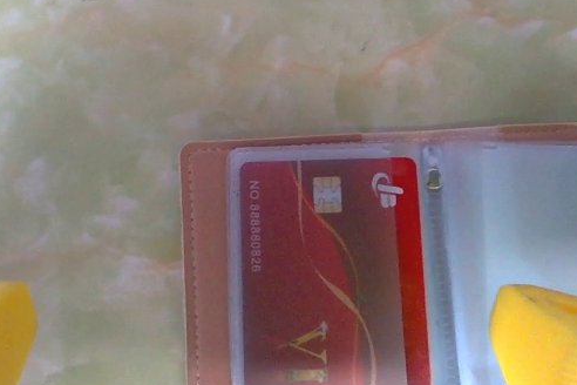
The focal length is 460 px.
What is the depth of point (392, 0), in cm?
15.9
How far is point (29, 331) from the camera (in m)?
0.09
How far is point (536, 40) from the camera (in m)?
0.15
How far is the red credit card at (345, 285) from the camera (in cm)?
13.6
